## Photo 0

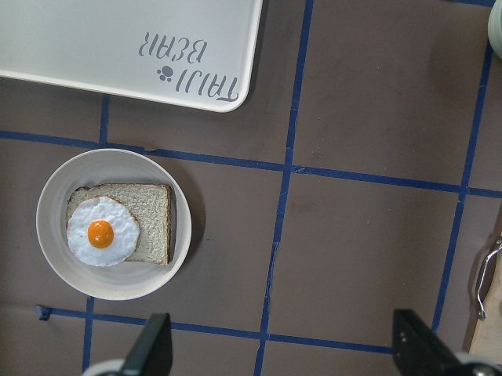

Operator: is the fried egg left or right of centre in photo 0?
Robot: Left
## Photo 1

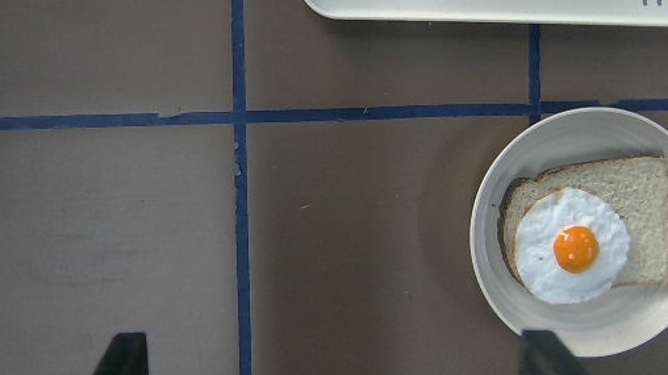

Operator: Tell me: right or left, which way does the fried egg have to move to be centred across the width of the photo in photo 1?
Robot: Left
